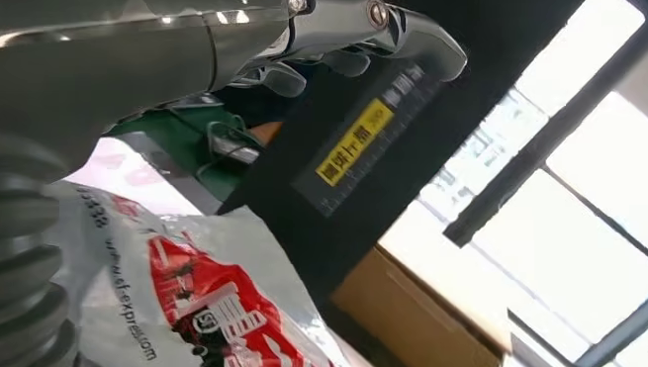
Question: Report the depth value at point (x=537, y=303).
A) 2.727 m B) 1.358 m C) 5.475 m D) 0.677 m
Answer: A)

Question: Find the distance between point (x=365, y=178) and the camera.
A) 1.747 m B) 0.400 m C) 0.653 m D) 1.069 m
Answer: B)

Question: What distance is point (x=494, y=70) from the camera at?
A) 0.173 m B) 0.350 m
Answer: B)

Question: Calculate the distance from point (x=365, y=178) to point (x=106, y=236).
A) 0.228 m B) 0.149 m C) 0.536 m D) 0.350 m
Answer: A)

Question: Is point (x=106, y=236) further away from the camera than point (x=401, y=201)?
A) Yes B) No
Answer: B)

